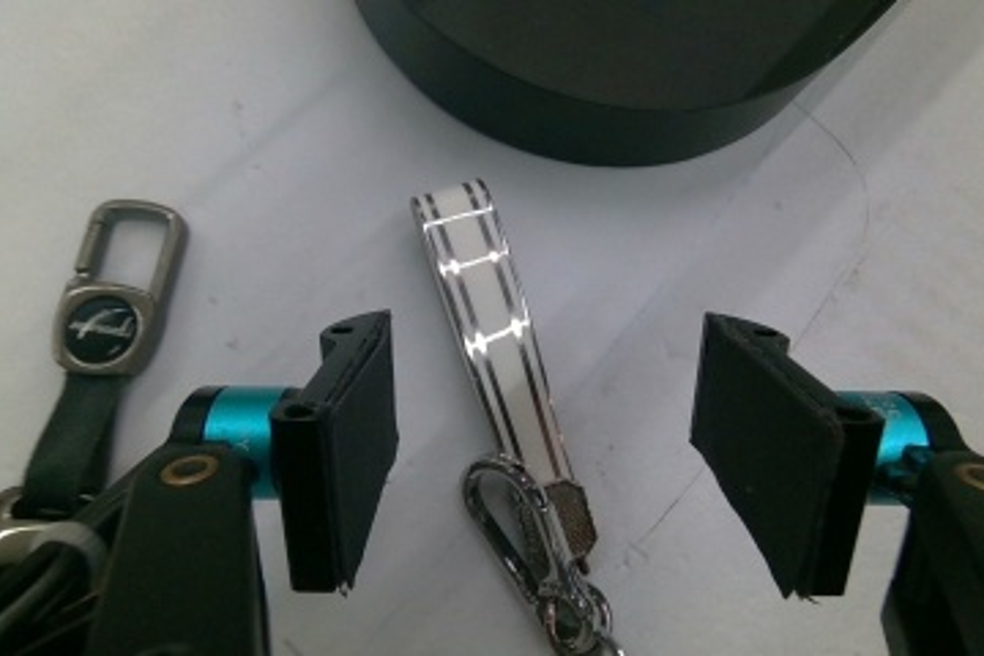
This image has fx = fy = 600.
The span of the metal clasp located at column 107, row 310 along its longest direction is 4.2 cm.
The z-distance from the camera to the metal clasp located at column 107, row 310 is 13.3 cm.
To grasp the metal clasp located at column 107, row 310, the gripper must open about 2.1 cm.
